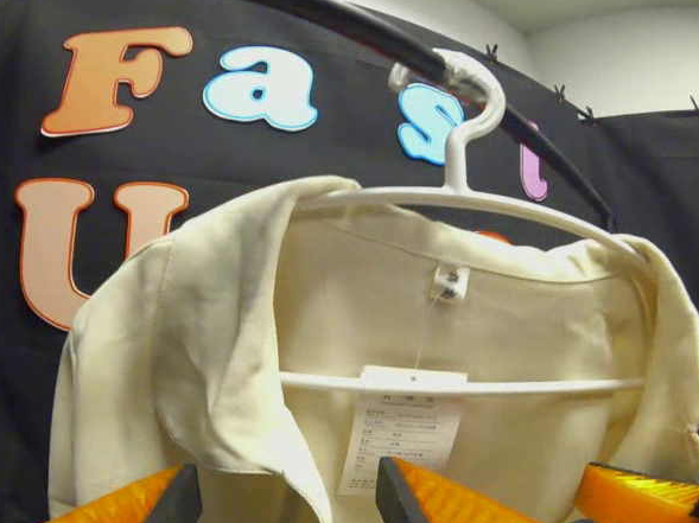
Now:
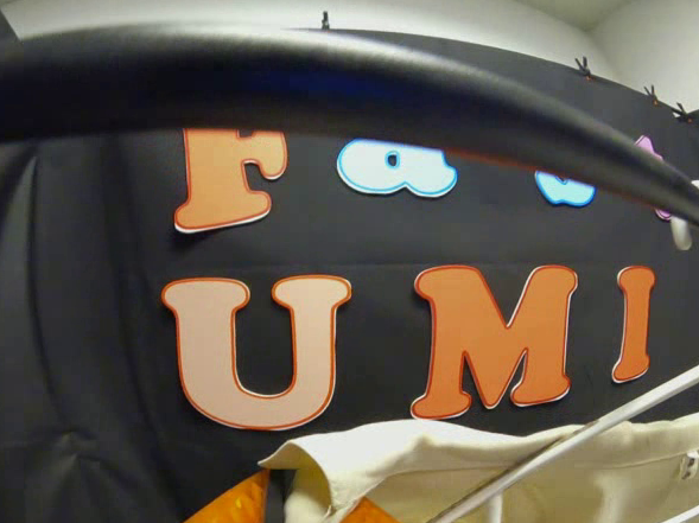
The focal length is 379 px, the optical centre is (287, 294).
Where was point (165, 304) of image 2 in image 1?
[17, 201]
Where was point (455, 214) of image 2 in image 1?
[307, 148]
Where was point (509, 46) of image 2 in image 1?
[423, 20]
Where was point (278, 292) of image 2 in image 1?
[120, 196]
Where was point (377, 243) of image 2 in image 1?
[226, 163]
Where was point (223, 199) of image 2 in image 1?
[90, 110]
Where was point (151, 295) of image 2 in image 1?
[7, 195]
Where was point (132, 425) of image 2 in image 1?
out of view
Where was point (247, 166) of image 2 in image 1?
[120, 84]
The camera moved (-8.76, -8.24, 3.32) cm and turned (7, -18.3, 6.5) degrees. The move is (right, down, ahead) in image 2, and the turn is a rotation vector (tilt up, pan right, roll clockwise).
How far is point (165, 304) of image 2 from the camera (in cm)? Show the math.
Match in image 1: (17, 201)
Lens distortion: too large to triangulate
Depth ≈ 66.5 cm
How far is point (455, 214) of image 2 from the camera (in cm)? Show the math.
Match in image 1: (307, 148)
Lens distortion: too large to triangulate
Depth ≈ 63.5 cm
